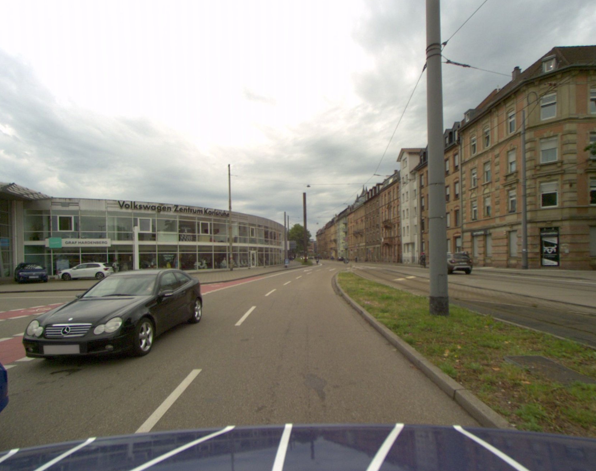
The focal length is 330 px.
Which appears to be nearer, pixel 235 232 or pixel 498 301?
pixel 498 301

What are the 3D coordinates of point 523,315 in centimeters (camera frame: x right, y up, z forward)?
(587, -212, 864)

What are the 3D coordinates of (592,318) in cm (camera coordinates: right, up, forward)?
(712, -205, 807)

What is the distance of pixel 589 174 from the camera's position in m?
26.2

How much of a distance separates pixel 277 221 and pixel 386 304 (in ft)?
144

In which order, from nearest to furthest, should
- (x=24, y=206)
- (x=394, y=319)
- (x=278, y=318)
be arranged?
(x=394, y=319), (x=278, y=318), (x=24, y=206)

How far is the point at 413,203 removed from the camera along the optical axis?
52485mm

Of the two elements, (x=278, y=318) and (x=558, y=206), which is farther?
(x=558, y=206)

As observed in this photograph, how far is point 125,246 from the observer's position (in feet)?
103

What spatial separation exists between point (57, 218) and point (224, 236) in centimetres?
1718

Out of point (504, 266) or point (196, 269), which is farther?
point (196, 269)

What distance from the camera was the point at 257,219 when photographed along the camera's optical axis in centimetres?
4512

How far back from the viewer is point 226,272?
1352 inches

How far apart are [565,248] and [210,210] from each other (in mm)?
32859

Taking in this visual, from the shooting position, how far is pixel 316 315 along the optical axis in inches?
355

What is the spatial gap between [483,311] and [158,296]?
8740 mm

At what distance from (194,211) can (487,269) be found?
29405mm

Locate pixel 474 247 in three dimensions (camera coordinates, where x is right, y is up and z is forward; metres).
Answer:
(19.08, -1.36, 36.26)

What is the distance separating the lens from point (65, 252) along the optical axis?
33182 mm

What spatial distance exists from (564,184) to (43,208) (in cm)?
4295

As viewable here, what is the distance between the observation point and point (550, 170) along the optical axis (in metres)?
26.9

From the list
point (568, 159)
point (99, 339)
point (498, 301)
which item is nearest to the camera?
point (99, 339)

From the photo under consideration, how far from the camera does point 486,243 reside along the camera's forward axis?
33964 mm
